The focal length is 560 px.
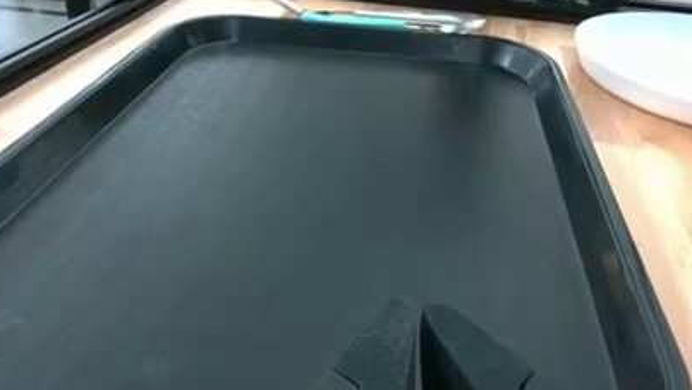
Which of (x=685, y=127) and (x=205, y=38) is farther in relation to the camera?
(x=205, y=38)

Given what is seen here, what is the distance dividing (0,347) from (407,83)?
0.34 meters

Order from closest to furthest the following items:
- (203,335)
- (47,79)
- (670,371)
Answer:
(670,371)
(203,335)
(47,79)

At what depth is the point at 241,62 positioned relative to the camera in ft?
1.59

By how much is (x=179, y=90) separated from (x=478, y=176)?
0.785ft

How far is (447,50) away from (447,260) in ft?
0.88

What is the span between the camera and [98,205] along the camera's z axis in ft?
1.06

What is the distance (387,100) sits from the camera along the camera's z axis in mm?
439

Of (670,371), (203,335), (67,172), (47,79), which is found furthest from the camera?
(47,79)

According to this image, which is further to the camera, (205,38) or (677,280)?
(205,38)

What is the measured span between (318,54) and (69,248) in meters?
0.28

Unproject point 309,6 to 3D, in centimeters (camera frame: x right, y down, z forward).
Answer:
(-4.0, -21.6, 64.9)

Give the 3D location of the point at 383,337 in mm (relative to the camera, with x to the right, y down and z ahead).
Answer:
(6, 22, 86)

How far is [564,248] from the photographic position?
12.02 inches

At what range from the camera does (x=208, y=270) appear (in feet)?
0.94

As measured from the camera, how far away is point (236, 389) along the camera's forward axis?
0.23 m

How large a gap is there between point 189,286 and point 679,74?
1.499 ft

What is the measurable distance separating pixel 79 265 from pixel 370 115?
0.22 m

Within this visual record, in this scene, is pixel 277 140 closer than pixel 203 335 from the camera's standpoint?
No

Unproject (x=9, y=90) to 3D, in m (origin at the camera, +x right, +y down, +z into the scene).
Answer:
(-0.257, -0.080, 0.436)

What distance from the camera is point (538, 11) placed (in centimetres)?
63.9

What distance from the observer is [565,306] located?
271mm

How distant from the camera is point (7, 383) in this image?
0.739 feet
